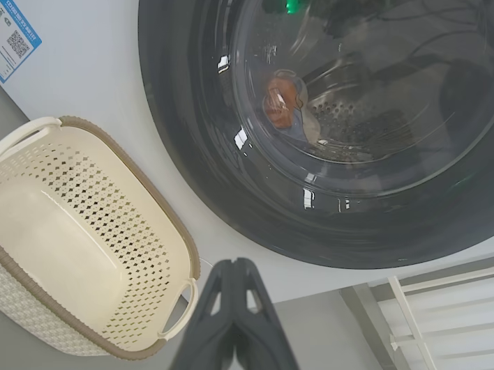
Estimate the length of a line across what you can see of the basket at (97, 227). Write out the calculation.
Physical size ≈ 22.7 cm
Endpoints: (9, 317), (146, 179)
Apparent size = √((146 − 9)² + (317 − 179)²) = 194 px
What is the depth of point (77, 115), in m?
0.440
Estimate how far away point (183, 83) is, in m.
0.358
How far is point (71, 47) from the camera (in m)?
0.391
